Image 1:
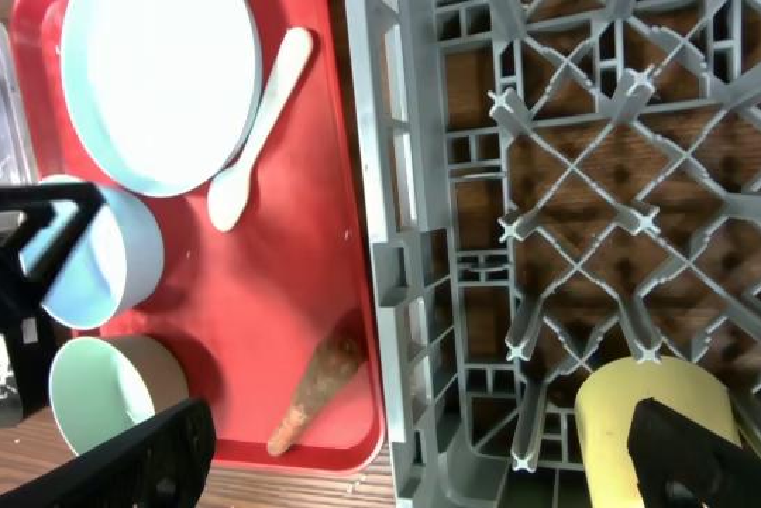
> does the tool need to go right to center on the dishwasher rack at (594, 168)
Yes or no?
yes
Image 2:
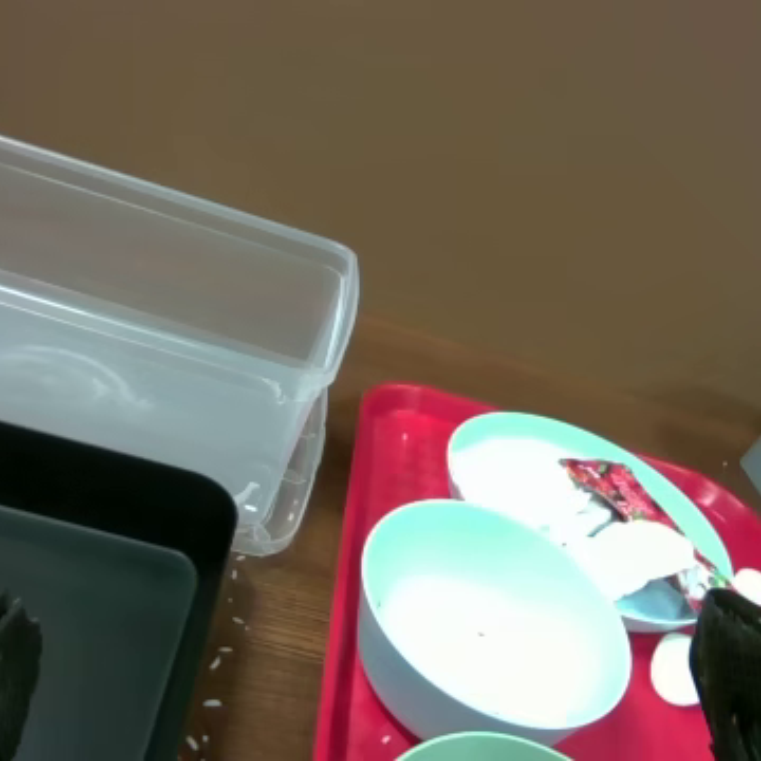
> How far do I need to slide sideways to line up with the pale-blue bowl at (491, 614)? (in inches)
right 2.5 inches
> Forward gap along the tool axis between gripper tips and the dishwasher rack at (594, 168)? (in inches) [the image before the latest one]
about 7.3 inches
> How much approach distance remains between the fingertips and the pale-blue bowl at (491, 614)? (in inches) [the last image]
about 7.3 inches
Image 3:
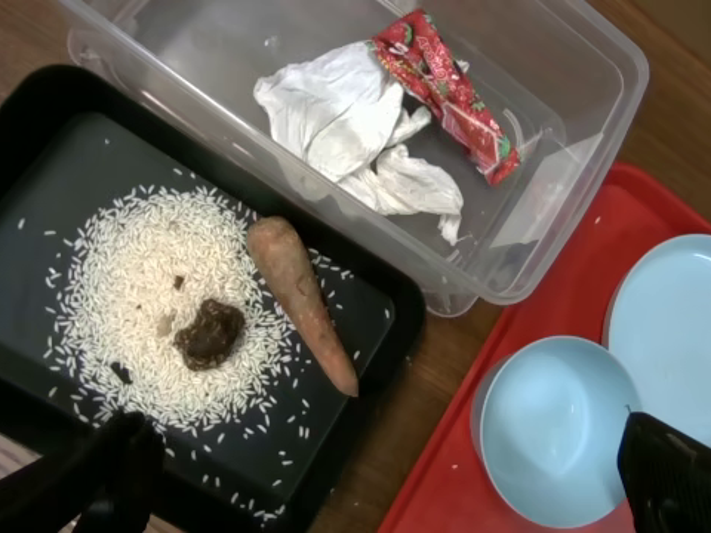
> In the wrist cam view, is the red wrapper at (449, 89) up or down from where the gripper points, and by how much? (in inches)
up 1.4 inches
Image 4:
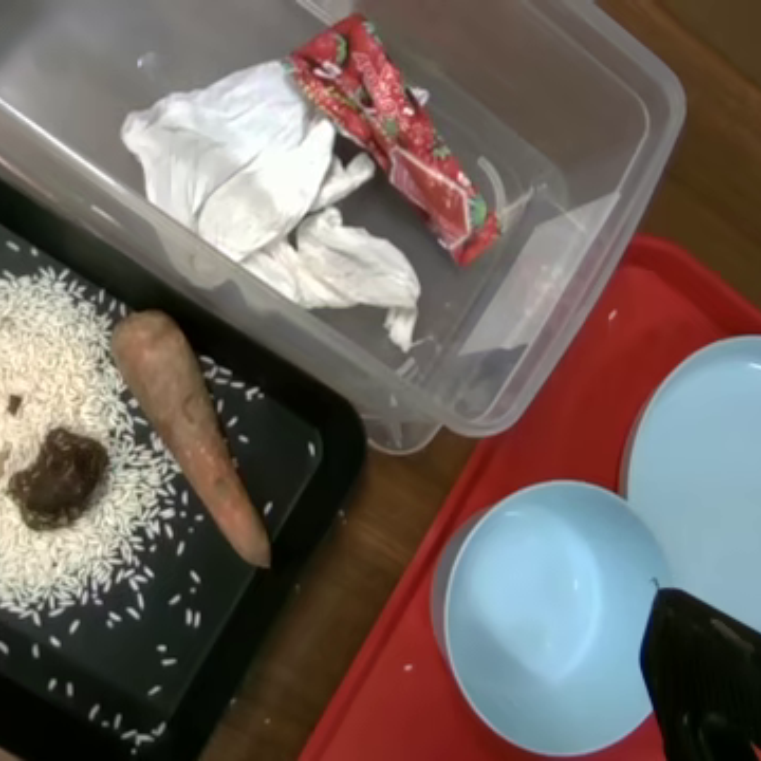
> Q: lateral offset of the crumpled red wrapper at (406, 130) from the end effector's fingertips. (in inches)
right 1.8 inches
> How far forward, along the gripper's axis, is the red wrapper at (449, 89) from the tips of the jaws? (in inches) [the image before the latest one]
about 11.4 inches
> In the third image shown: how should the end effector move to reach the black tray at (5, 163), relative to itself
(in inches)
left 8.9 inches, up 0.2 inches and forward 8.1 inches
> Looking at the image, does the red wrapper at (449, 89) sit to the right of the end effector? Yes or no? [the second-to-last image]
yes
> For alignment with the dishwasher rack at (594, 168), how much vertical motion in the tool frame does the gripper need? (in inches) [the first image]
up 0.3 inches
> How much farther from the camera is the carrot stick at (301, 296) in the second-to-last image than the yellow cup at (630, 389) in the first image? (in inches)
3.2 inches
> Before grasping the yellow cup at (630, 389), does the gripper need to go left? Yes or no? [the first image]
no
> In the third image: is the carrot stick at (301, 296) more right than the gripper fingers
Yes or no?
no
